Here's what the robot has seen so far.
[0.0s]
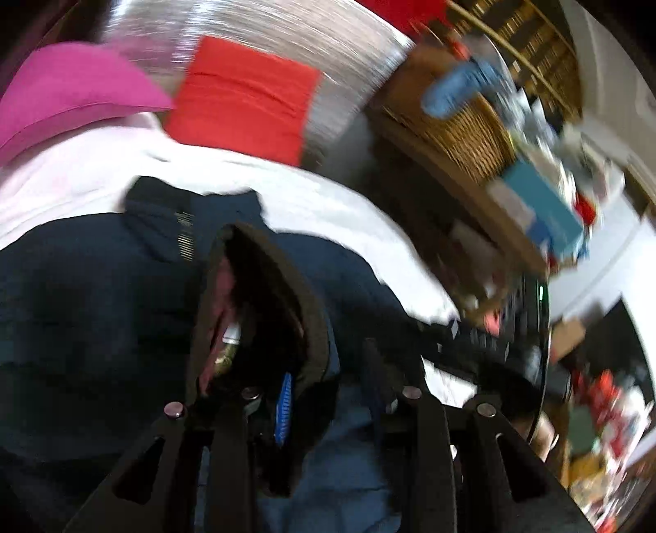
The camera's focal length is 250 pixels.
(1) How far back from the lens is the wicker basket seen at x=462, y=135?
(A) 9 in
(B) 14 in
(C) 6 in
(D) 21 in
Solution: D
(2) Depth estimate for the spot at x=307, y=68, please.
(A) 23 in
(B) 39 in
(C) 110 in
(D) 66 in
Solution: A
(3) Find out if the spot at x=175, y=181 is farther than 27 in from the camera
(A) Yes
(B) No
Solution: B
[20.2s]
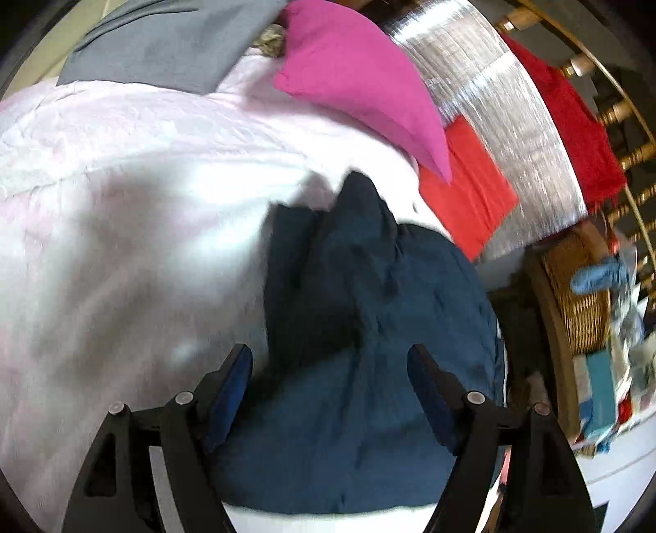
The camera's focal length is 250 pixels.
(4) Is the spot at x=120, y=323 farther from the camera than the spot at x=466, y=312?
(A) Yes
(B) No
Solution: B
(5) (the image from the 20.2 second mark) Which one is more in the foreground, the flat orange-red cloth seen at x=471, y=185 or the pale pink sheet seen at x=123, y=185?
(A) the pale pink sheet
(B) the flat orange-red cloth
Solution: A
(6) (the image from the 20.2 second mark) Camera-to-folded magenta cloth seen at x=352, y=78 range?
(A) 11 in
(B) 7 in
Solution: A
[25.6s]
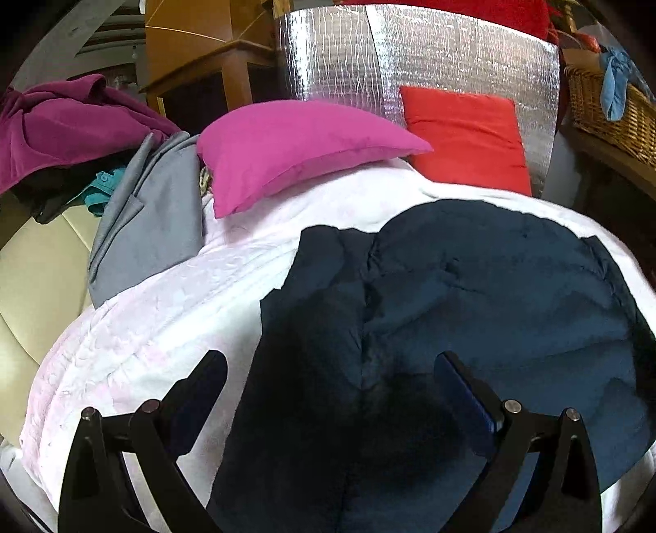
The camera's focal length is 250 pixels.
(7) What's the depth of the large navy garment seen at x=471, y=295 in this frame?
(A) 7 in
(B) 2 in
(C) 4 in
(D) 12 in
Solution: A
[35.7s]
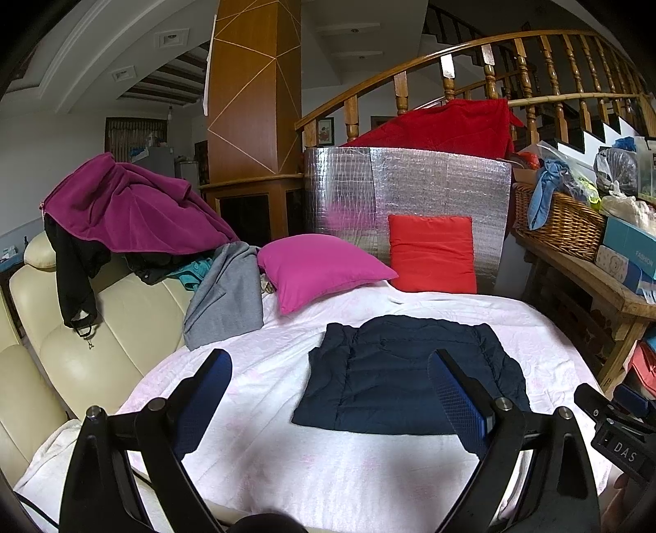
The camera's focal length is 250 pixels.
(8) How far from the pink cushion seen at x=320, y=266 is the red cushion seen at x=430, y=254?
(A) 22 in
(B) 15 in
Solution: A
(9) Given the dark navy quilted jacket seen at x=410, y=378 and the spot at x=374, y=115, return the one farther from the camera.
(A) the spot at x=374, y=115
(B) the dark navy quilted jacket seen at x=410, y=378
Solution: A
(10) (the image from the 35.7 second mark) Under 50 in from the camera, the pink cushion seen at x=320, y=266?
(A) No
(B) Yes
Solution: B
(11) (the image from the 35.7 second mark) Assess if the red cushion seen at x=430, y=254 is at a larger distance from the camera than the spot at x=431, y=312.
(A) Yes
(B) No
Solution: A
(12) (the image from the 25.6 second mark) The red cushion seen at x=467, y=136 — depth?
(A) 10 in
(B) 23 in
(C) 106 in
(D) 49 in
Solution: B
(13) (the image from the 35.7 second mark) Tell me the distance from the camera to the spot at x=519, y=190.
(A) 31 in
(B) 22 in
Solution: A
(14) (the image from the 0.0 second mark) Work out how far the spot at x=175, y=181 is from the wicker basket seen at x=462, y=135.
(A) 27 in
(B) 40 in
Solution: A
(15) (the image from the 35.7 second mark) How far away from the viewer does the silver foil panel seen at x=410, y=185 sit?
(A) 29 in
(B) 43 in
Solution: B
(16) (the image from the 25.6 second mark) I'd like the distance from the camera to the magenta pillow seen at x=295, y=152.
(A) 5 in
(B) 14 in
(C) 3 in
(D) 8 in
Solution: B
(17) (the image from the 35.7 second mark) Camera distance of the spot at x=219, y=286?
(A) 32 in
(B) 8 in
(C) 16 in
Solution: A
